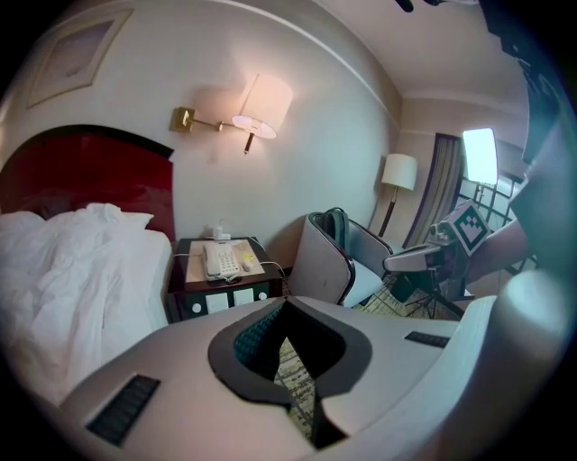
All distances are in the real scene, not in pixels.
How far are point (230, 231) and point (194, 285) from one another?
486mm

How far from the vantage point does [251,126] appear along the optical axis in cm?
59.2

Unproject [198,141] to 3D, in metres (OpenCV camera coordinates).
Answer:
(-0.474, -0.466, 0.591)

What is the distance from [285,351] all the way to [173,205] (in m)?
1.13

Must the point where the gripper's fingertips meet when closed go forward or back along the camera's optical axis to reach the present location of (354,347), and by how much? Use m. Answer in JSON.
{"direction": "back", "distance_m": 0.067}

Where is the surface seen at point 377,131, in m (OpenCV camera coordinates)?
(1.080, -1.154, 1.244)

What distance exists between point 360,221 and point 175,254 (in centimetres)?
199.6

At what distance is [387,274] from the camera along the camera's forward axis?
3.417 feet

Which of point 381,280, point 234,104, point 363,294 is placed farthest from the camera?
point 381,280

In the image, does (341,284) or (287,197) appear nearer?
(341,284)

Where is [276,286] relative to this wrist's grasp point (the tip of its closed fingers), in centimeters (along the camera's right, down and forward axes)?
(-5.9, 24.1, 53.4)

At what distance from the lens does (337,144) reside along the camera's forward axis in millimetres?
1054

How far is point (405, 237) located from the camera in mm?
1620

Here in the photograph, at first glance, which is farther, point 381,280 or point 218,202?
point 381,280

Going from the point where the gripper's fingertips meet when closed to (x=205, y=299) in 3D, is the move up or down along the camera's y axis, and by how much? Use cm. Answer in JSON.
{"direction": "down", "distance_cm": 24.0}

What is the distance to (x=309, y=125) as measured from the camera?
0.86 metres

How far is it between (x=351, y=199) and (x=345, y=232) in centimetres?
55.4

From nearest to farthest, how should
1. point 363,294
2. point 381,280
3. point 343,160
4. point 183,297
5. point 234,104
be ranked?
1. point 183,297
2. point 234,104
3. point 363,294
4. point 381,280
5. point 343,160

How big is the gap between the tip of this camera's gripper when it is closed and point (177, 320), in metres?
0.64

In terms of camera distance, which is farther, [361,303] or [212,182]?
[361,303]

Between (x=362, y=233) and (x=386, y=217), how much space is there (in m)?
0.77

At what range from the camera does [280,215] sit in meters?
1.06

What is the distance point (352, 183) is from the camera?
4.452 feet

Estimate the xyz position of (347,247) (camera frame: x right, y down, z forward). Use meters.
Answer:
(0.532, 0.171, 1.128)

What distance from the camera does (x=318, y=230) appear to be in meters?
0.90

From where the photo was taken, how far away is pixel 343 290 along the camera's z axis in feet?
2.28

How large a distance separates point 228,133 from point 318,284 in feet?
3.58
